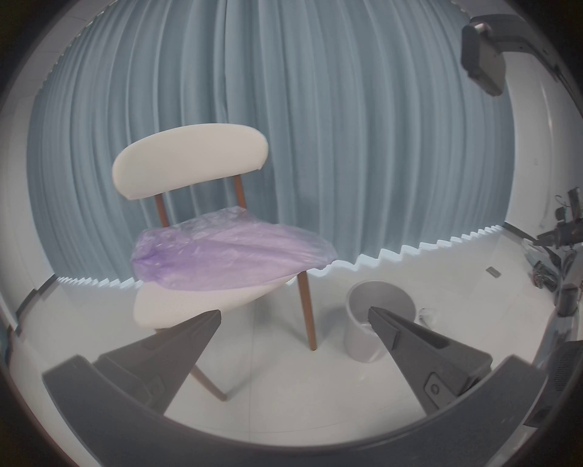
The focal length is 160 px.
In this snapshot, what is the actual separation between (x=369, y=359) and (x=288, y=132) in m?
0.97

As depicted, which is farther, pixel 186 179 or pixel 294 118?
pixel 294 118

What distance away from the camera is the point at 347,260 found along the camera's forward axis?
89.9 cm

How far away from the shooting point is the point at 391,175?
71.7 cm

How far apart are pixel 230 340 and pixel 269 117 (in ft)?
3.07

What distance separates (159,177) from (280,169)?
0.46 meters

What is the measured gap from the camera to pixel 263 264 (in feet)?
0.81

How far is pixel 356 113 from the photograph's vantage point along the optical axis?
57.6 centimetres

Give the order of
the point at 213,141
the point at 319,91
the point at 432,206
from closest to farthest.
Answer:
the point at 213,141, the point at 319,91, the point at 432,206

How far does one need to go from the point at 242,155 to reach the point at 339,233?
2.085ft

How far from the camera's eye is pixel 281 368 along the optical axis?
44.9 centimetres

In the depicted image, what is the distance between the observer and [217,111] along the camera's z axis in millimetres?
510

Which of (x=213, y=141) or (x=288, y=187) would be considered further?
(x=288, y=187)

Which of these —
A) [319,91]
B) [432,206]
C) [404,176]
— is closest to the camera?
[319,91]

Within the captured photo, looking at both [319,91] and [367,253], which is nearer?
[319,91]

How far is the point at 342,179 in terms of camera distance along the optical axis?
746 mm

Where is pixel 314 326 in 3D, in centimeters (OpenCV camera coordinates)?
(6.7, 28.0, 43.0)

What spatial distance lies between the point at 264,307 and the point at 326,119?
933 millimetres

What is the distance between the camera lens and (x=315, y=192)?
28.06 inches

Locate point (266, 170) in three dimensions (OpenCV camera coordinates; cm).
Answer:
(-11.5, -28.6, 67.7)

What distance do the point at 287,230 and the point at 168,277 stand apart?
0.27 meters

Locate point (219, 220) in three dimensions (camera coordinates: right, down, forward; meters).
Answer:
(-0.224, -0.040, 0.461)

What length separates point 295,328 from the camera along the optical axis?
610mm
